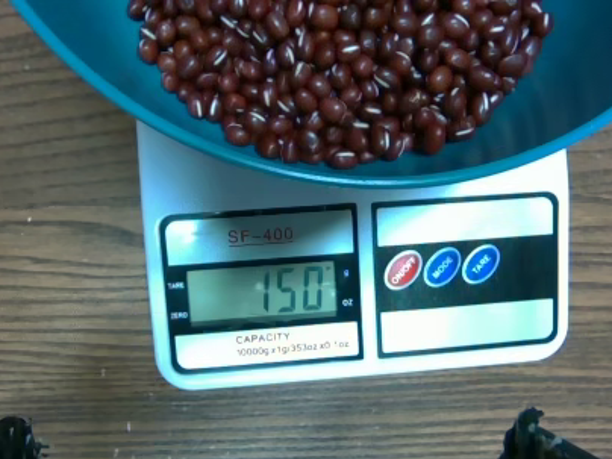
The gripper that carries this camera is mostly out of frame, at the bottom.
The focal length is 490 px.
what sideways move puts the gripper in line with the white scale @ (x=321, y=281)? Answer in a sentence.

Measured left/right from the fingertips, the white scale sits 1.6 cm right.

What's the distance from the claw tips to the display @ (x=281, y=293)? Answer in a sentence.

From the end effector fingertips to the display @ (x=281, y=293) it is 8.4 cm.

Could you estimate how far the white scale is from the camera? Answer in a sentence.

The z-distance from the camera to the white scale is 17.5 cm.

